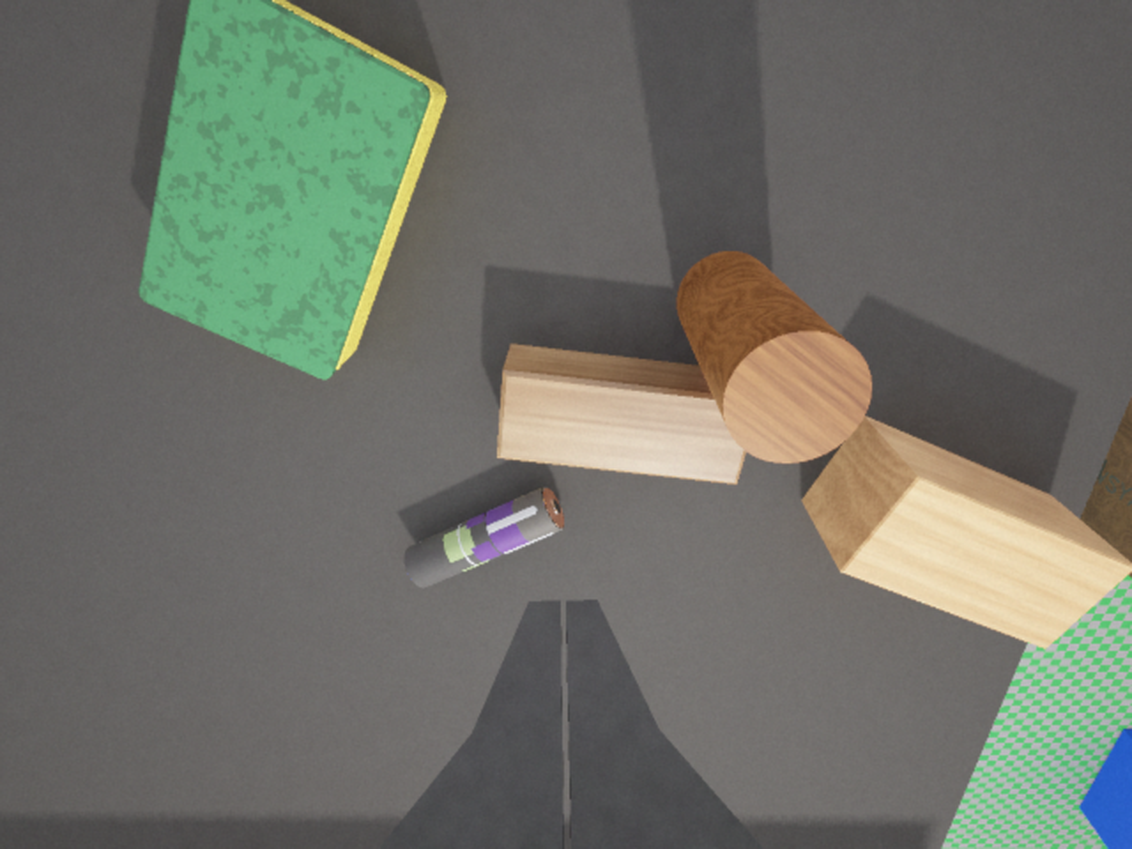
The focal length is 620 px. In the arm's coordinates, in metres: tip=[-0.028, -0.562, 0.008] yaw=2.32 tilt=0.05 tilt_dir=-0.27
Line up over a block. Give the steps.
Block: pixel (614, 416)
Going straight down, the gripper lands at: (572, 409)
Offset right in the image ≈ 0.014 m
Offset up in the image ≈ -0.002 m
Image right, in the arm's axes = (cos(yaw), sin(yaw)) = (cos(2.32), sin(2.32)) = (-0.681, 0.732)
Image up, in the arm's axes = (-sin(yaw), cos(yaw)) = (-0.732, -0.681)
Move = offset right · image right + offset up · image up = 0.014 · (-0.681, 0.732) + (-0.002) · (-0.732, -0.681) = (-0.008, 0.012) m
New position = tip + move = (-0.028, -0.562) + (-0.008, 0.012) = (-0.036, -0.550) m
Distance to move = √((-0.008)² + 0.012²) = 0.014 m
Lined up already (within 0.02 m)? 0.014 < 0.02, so yes
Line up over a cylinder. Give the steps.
Cylinder: pixel (772, 361)
Going straight down, the gripper lands at: (572, 409)
Offset right in the image ≈ 0.045 m
Offset up in the image ≈ 0.038 m
Image right, in the arm's axes = (cos(yaw), sin(yaw)) = (cos(2.32), sin(2.32)) = (-0.681, 0.732)
Image up, in the arm's axes = (-sin(yaw), cos(yaw)) = (-0.732, -0.681)
Move = offset right · image right + offset up · image up = 0.045 · (-0.681, 0.732) + 0.038 · (-0.732, -0.681) = (-0.058, 0.007) m
New position = tip + move = (-0.028, -0.562) + (-0.058, 0.007) = (-0.086, -0.555) m
Distance to move = √((-0.058)² + 0.007²) = 0.058 m
Lined up already (within 0.02 m)? 0.058 ≥ 0.02, so no
